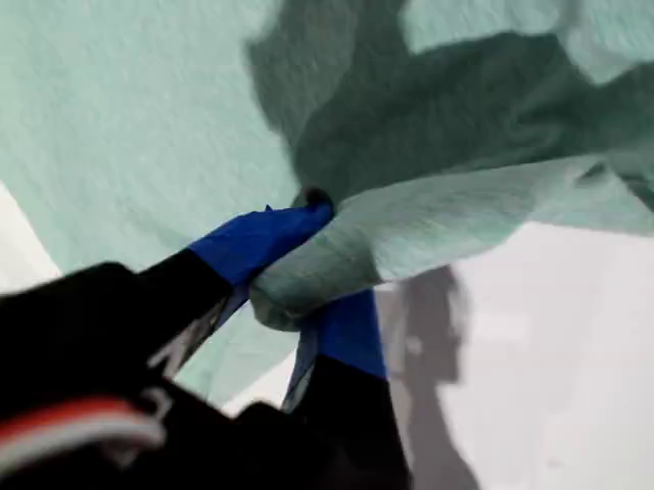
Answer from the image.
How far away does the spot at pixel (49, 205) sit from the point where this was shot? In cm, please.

31.1 centimeters.

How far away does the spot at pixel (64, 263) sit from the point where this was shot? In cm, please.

33.3 centimeters.

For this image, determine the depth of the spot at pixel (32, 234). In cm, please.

32.8 centimeters.

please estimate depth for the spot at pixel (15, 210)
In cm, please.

32.1 centimeters.

